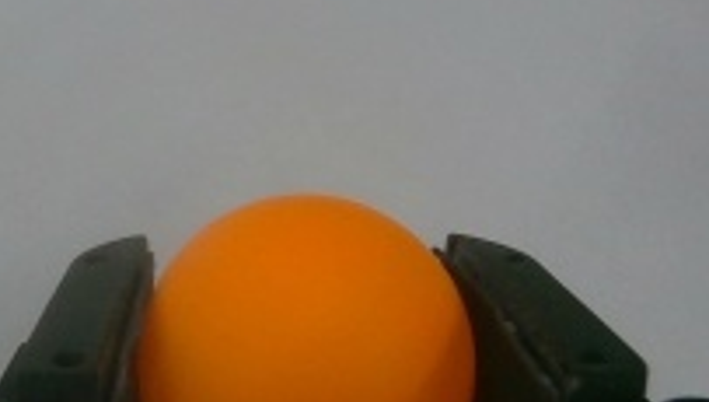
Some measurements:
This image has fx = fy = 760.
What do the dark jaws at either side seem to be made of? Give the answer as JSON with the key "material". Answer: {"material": "a hard material, probably plastic or metal"}
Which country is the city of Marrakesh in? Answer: Marrakesh is in Morocco.
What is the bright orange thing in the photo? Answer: It is a smooth, round ball.
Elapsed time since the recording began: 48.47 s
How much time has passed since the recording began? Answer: 48.47 seconds have passed since the recording began.
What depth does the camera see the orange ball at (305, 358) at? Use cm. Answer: 7.0 cm
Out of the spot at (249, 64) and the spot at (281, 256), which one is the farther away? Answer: The spot at (249, 64)
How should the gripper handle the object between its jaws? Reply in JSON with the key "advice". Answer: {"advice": "Grip it evenly from both sides with gentle pressure so it doesn't slip or roll away."}
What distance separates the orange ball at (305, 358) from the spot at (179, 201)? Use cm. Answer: 10.0 cm
